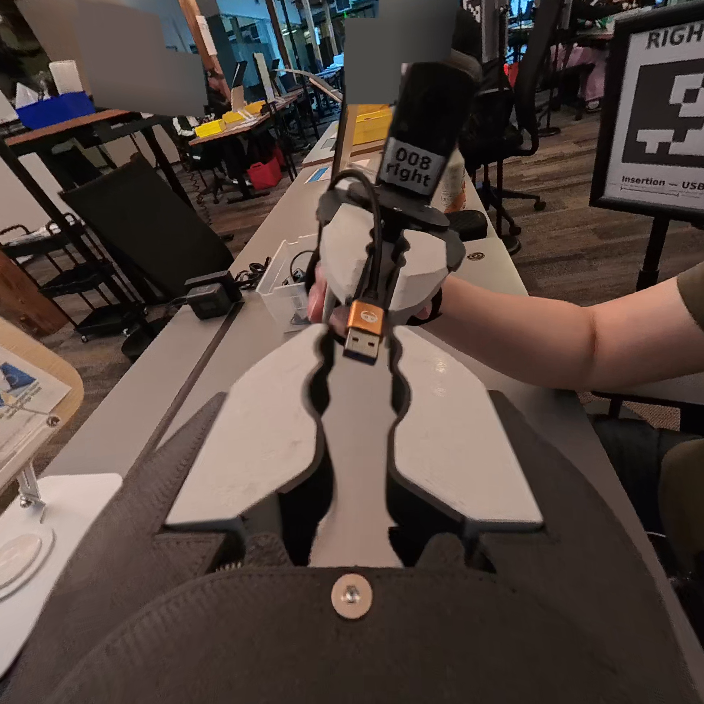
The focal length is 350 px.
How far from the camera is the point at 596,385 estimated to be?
14.99 inches

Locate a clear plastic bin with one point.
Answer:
(280,293)

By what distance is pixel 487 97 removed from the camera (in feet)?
5.820

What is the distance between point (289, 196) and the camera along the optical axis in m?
1.506

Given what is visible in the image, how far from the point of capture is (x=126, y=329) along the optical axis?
7.889 feet

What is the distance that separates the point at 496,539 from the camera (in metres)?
0.060

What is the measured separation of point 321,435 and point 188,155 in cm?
502.6

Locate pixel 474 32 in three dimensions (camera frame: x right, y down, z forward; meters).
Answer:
(0.628, -1.637, 1.779)

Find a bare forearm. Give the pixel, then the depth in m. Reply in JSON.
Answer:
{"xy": [578, 342], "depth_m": 0.362}

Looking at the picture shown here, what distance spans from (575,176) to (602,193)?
2468mm

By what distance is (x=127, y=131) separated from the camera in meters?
2.193

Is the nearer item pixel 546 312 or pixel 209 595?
pixel 209 595

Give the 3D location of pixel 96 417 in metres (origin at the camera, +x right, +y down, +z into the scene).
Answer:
(-0.434, 0.111, 0.609)

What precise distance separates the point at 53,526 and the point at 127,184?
0.940 metres

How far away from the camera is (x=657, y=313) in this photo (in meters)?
0.331

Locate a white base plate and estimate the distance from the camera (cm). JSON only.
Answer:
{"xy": [14, 568], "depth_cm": 41.0}

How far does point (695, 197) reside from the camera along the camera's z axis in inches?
23.23

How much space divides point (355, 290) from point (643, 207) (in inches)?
31.99

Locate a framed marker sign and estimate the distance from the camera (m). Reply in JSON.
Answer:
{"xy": [686, 117], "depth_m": 0.550}

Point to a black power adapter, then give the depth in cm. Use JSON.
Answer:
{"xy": [210, 297], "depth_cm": 75.3}

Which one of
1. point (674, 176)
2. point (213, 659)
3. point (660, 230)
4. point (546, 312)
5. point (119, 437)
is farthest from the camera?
point (660, 230)

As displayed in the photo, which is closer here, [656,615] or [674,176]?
[656,615]
